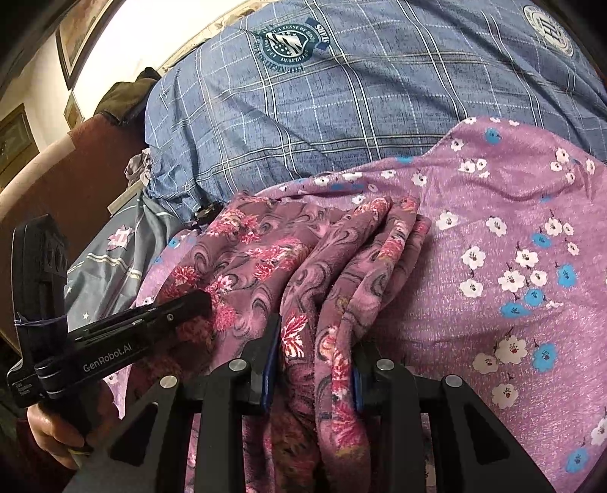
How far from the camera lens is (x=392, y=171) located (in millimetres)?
274

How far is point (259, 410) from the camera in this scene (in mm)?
66

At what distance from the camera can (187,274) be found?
6.77 inches

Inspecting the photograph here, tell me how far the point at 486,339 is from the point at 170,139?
65.9cm

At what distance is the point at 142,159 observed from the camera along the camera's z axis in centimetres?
59.0

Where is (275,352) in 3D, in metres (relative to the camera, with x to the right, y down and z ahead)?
(-0.014, 0.040, 0.095)

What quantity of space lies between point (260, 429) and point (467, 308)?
0.522ft

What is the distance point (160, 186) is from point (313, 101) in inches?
16.99

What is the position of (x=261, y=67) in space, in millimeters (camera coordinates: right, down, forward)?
(-85, -354, 317)

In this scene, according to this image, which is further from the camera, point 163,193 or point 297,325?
point 163,193

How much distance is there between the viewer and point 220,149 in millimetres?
418

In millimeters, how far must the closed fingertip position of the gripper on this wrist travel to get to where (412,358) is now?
75

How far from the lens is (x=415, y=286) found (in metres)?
0.174

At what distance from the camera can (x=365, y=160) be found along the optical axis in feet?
1.103

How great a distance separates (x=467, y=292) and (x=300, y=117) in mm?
351

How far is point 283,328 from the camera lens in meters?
0.107

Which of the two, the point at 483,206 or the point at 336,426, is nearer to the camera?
the point at 336,426

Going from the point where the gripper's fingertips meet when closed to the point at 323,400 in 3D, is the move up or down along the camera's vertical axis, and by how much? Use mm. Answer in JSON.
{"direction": "down", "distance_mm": 20}

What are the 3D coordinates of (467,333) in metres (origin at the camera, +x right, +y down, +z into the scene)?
(0.113, 0.052, 0.131)

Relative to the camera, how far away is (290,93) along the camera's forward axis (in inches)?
12.92

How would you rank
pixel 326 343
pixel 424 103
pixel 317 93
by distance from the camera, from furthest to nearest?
1. pixel 317 93
2. pixel 424 103
3. pixel 326 343

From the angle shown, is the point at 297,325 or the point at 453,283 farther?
the point at 453,283

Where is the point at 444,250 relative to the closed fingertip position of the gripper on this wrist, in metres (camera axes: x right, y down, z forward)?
(0.124, -0.044, 0.058)

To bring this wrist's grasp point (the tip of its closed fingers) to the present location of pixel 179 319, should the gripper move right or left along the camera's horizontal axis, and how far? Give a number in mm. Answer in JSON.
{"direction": "left", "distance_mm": 92}

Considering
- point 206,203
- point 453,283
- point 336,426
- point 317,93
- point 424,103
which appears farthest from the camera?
point 206,203

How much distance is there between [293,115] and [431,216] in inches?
10.94

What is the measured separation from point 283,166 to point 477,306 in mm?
360
